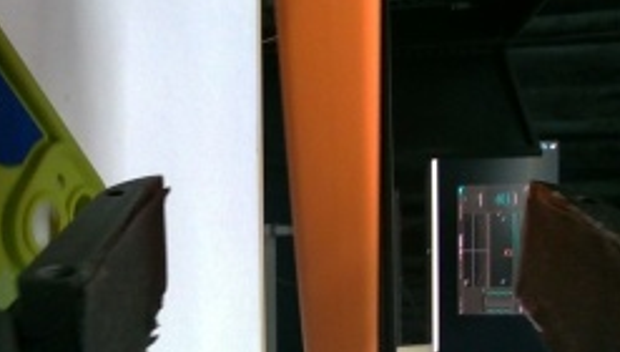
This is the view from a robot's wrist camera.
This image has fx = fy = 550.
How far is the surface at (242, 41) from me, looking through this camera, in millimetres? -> 376 mm.
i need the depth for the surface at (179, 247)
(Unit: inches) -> Maybe 10.3 in.
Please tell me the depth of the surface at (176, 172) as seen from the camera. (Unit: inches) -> 10.3 in, roughly.
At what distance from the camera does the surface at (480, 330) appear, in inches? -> Its depth is about 53.6 in.
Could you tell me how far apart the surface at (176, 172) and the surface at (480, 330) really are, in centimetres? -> Straight line: 126.2 cm.
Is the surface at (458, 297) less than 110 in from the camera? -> yes
